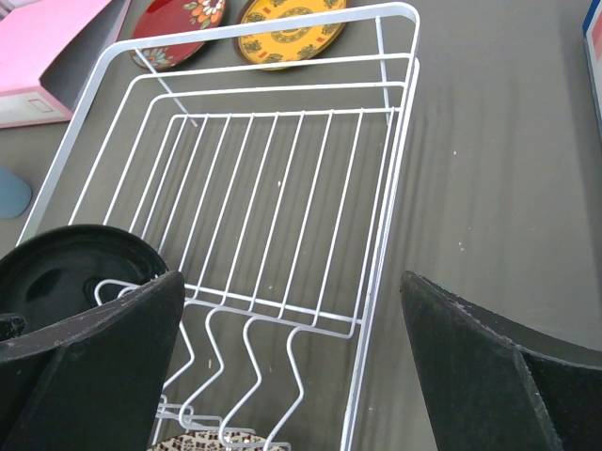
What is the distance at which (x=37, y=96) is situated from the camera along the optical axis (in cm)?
48.7

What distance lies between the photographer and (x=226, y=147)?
16.63 inches

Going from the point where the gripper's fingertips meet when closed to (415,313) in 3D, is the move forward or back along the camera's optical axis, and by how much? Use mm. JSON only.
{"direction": "back", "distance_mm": 18}

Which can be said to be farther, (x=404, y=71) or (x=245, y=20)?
(x=245, y=20)

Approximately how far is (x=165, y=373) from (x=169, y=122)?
408 mm

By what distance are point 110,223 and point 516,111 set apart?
451 millimetres

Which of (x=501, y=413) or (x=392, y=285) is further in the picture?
(x=392, y=285)

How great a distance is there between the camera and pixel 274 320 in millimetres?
302

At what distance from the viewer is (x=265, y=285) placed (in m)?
0.348

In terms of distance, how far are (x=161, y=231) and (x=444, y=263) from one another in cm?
29.8

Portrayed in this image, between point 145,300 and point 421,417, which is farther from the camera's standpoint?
point 421,417

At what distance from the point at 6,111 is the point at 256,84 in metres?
0.393

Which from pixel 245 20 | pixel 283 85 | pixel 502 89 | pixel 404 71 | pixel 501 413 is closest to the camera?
pixel 501 413

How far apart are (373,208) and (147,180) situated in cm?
28.3

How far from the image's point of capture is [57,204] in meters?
0.492

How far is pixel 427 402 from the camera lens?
0.391ft

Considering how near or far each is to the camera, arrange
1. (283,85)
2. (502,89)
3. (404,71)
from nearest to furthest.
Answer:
1. (502,89)
2. (404,71)
3. (283,85)

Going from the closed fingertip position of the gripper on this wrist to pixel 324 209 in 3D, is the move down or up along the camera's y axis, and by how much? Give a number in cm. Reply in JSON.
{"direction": "up", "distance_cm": 3.8}

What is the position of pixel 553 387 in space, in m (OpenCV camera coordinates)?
(0.042, 0.027, 0.061)

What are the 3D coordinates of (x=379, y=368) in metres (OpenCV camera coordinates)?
(0.062, 0.111, 0.290)

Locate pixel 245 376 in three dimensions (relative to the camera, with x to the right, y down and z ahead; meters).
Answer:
(-0.049, 0.131, 0.325)

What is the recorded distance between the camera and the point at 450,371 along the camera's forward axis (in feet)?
0.333

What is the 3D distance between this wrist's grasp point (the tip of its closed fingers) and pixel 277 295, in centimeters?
19.7

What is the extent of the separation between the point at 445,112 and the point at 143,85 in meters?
0.405

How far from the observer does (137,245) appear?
1.076 feet

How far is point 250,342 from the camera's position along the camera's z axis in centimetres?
33.4

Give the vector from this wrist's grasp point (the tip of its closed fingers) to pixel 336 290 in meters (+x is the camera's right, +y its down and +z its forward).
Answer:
(0.035, 0.034, 0.174)
